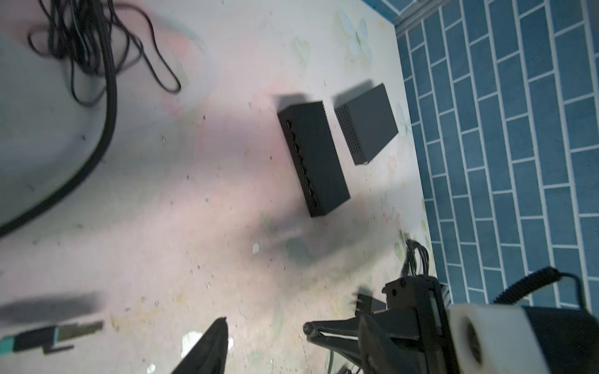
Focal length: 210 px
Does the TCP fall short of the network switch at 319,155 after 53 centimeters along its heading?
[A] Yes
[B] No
[B]

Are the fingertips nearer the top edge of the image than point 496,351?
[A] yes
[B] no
[A]

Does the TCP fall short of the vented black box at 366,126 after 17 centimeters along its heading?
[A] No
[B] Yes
[B]

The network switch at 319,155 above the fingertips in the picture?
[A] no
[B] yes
[B]

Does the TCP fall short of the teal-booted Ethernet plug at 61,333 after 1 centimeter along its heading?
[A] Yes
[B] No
[A]

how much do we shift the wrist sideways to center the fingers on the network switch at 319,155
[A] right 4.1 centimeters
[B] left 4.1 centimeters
[A]

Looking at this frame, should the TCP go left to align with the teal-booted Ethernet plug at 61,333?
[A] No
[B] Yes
[B]

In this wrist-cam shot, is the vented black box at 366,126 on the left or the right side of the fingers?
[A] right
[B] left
[A]

